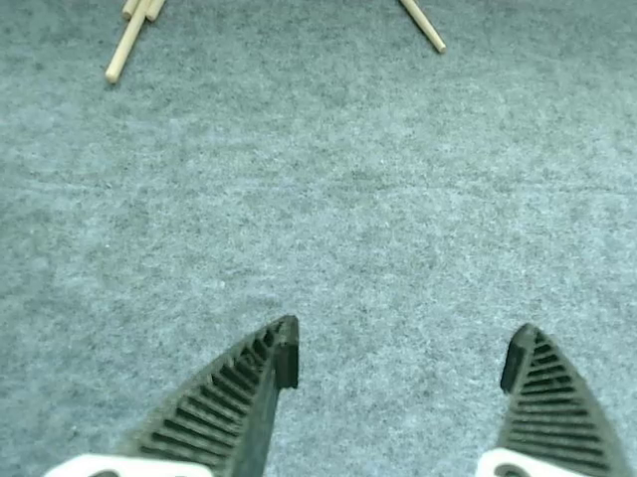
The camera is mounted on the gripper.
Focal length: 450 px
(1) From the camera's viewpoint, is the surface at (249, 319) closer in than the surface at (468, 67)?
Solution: yes
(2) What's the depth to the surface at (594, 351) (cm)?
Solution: 19.2 cm
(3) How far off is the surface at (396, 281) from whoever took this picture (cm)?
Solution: 19.6 cm
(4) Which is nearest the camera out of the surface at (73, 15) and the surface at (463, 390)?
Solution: the surface at (463, 390)
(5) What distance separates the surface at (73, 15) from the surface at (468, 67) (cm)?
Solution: 22.2 cm
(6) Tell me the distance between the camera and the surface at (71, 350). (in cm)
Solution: 17.3 cm
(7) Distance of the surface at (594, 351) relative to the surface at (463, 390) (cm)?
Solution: 6.2 cm
